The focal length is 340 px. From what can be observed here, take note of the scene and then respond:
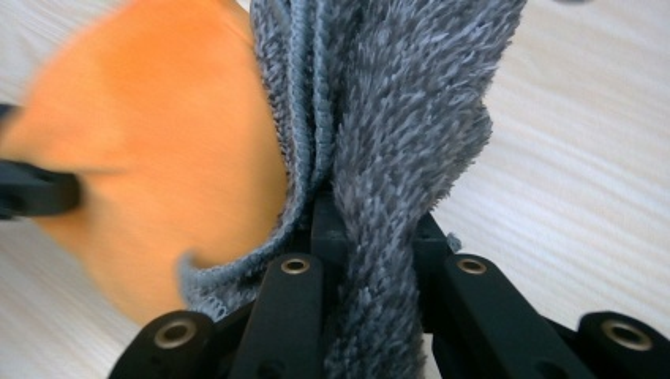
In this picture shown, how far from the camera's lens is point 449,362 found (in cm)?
6.6

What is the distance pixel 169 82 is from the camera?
0.409 ft

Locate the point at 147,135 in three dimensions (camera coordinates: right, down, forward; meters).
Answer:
(-0.068, -0.020, 0.125)

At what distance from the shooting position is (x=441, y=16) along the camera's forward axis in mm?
72

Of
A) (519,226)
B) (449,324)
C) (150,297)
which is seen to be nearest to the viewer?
(449,324)

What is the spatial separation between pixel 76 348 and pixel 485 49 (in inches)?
8.70

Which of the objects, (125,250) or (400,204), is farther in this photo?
(125,250)

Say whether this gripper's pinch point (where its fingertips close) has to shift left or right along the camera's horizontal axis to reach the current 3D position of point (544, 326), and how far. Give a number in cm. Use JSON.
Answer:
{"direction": "right", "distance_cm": 2.4}

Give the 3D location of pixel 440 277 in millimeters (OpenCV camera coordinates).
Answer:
(22, 19, 73)

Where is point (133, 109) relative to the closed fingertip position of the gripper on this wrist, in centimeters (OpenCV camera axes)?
(-8.3, -3.6, 1.3)

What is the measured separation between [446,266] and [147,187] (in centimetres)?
11.0

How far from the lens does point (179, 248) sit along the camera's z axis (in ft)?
0.365

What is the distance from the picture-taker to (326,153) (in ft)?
0.294

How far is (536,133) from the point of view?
0.214m

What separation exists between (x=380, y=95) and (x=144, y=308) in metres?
0.106

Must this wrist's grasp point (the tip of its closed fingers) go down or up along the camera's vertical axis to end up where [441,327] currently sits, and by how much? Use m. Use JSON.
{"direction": "down", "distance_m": 0.023}

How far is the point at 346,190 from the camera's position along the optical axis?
8.1 cm

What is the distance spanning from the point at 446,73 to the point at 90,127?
0.124m

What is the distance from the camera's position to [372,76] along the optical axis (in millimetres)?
78

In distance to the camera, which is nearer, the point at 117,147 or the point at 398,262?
the point at 398,262

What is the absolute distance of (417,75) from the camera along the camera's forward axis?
74 mm

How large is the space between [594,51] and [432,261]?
251mm

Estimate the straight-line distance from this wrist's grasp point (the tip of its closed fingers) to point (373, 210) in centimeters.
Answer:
3.6

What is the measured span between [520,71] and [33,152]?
0.268 meters

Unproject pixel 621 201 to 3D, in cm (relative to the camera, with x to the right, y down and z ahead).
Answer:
(16.6, 0.7, 19.7)

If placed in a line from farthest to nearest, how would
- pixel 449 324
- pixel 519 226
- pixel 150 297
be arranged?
pixel 519 226, pixel 150 297, pixel 449 324

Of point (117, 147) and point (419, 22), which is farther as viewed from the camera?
point (117, 147)
